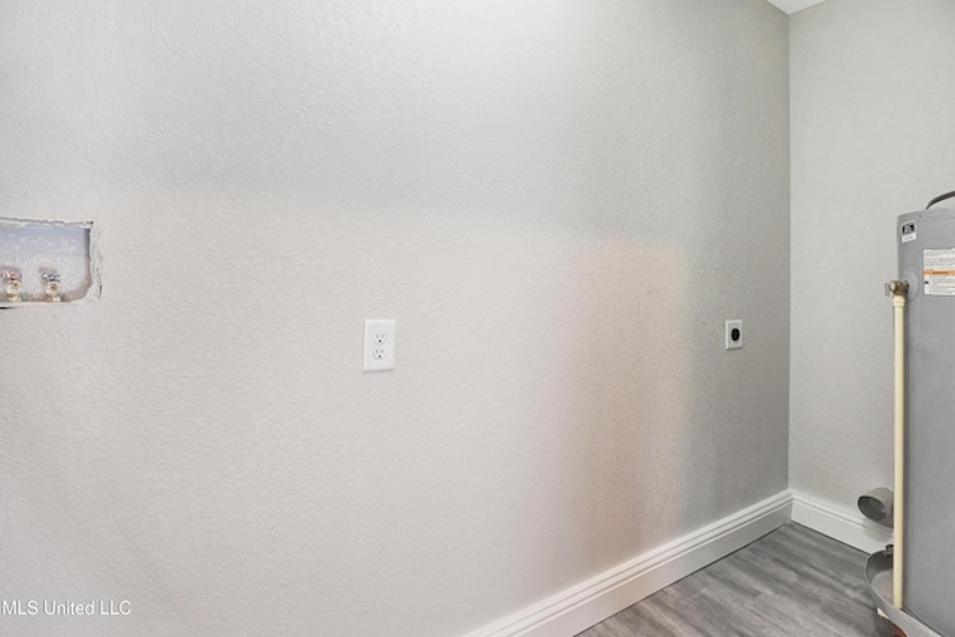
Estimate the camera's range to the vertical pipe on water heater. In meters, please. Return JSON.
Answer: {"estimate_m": 1.76}
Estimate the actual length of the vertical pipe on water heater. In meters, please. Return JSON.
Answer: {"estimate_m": 1.00}
